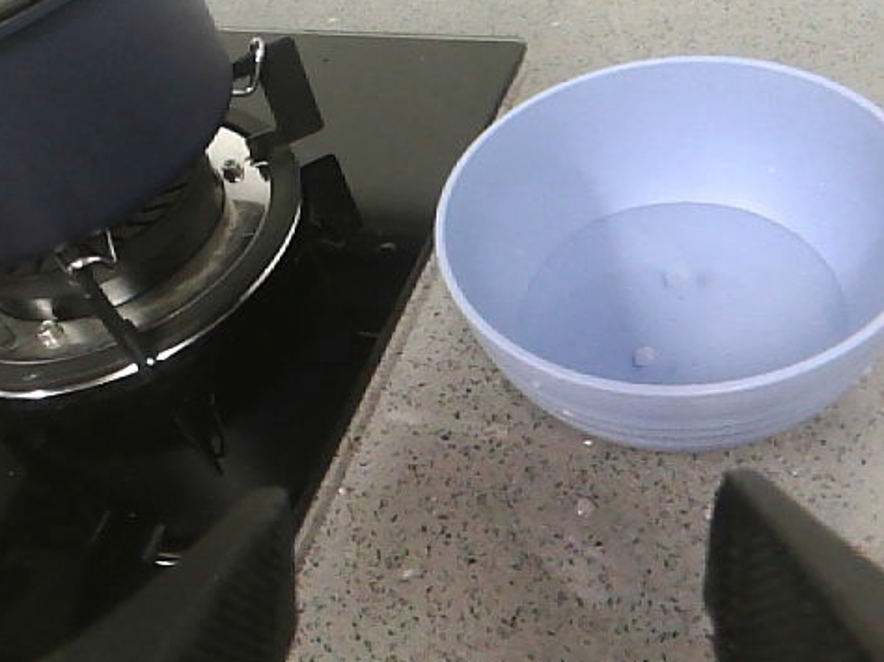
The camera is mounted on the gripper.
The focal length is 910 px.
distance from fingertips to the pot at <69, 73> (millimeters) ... 233
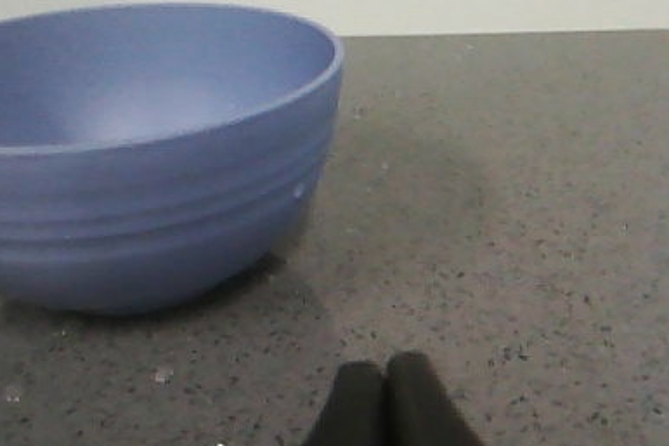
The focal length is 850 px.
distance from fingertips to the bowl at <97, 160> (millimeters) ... 121
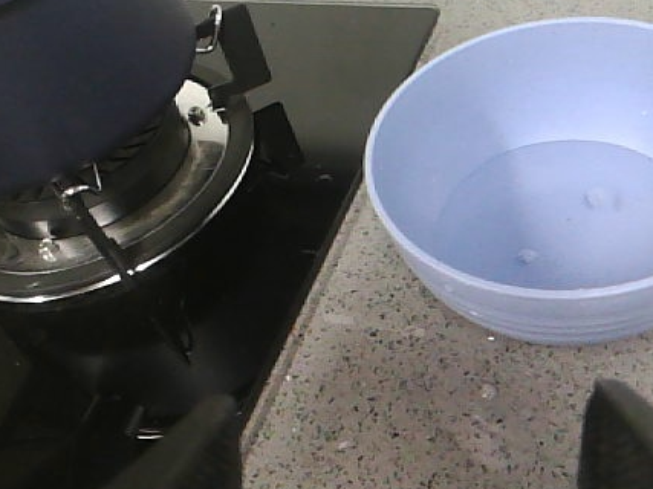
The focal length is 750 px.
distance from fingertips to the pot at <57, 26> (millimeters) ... 231
